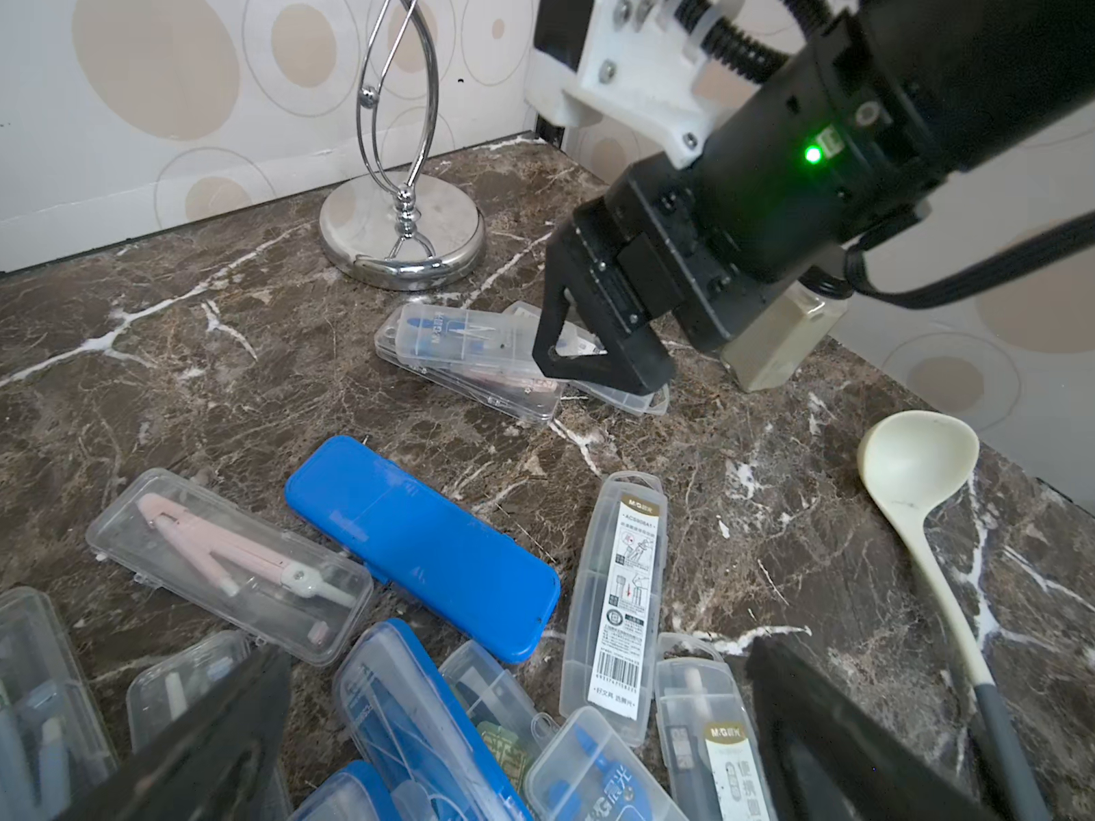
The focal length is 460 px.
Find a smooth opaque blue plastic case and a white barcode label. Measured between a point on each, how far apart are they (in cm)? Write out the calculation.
Smooth opaque blue plastic case: pixel (421, 548), depth: about 24.3 cm
White barcode label: pixel (620, 597), depth: about 24.3 cm
Gap across the image: about 10.8 cm
Depth gap = 24.3 - 24.3 = 0.0 cm
Distance = sqrt(gap across the image^2 + depth gap^2) = sqrt(10.8^2 + 0.0^2) = 10.8 cm
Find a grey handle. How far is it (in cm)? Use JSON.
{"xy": [1007, 750], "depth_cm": 23.4}
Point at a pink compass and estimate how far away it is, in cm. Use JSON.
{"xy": [248, 551], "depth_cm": 23.3}
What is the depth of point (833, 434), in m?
0.36
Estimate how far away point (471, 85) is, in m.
0.54
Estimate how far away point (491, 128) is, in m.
0.59
